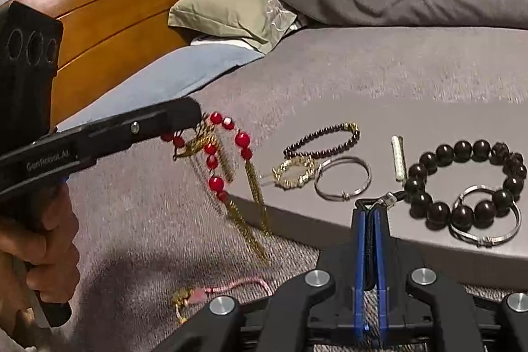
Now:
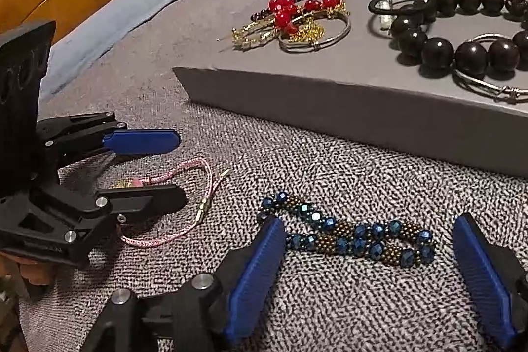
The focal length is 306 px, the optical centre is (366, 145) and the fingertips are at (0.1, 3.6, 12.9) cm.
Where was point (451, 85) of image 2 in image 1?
[447, 235]
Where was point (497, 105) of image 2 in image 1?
[478, 250]
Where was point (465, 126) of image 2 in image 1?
[458, 262]
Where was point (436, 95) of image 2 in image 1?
[437, 244]
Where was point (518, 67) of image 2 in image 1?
[496, 216]
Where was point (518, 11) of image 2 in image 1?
[501, 157]
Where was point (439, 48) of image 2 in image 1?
[440, 211]
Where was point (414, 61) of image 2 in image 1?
[421, 216]
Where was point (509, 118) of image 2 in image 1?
[487, 257]
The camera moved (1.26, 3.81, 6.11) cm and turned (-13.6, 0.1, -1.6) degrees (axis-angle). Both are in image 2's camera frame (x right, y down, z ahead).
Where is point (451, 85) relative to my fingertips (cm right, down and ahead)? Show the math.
In image 1: (447, 235)
Lens distortion: too large to triangulate
Estimated depth ≈ 12.2 cm
Right of the camera ≈ 3.5 cm
Down from the camera ≈ -2.5 cm
From the fingertips = (right, down, depth) − fingertips = (3.5, -2.5, 12.2) − (0.1, 3.6, 12.9) = (3.4, -6.1, -0.7) cm
Would closing now pinch that exact spot? no
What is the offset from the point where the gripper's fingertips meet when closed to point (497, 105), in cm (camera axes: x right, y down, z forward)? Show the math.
In image 1: (478, 250)
Lens distortion: too large to triangulate
Estimated depth ≈ 11.1 cm
Right of the camera ≈ 5.1 cm
Down from the camera ≈ -1.6 cm
From the fingertips = (right, down, depth) − fingertips = (5.1, -1.6, 11.1) − (0.1, 3.6, 12.9) = (5.0, -5.2, -1.8) cm
Would closing now pinch that exact spot? no
